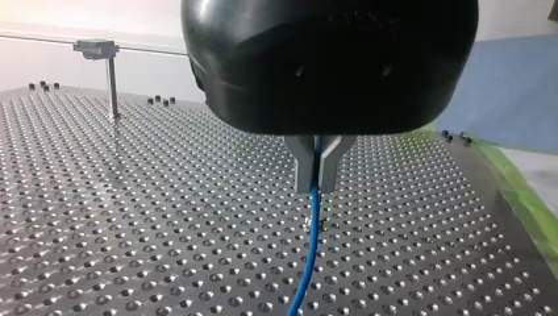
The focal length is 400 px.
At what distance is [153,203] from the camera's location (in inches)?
14.95

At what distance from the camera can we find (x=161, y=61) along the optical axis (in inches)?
47.75

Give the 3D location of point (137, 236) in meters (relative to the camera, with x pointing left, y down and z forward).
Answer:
(0.117, 0.053, 0.322)

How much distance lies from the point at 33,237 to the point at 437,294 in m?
0.308

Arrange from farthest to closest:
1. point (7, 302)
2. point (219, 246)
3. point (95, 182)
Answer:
1. point (95, 182)
2. point (219, 246)
3. point (7, 302)

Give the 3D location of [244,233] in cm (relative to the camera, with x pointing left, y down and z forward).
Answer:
(3.4, 5.4, 34.2)

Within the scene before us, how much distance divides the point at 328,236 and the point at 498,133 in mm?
661

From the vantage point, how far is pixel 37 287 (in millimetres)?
258

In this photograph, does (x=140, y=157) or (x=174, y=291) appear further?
(x=140, y=157)

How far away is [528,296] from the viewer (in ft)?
0.961

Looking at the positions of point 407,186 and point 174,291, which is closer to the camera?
point 174,291

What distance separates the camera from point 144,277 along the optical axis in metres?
0.277

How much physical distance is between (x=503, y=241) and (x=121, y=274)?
32.2 cm

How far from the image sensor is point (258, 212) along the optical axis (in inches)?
14.84

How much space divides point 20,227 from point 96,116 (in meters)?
0.338

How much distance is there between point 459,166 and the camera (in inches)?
21.44

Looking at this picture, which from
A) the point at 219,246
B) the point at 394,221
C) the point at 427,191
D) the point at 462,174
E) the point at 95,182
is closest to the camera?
the point at 219,246

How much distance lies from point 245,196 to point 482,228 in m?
0.233

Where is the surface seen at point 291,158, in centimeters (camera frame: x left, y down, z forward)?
(-1.0, -1.5, 52.0)

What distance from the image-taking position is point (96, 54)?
549mm

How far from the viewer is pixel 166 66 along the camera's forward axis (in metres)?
1.216

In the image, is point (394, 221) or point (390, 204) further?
point (390, 204)

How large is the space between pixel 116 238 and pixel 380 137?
0.452 metres
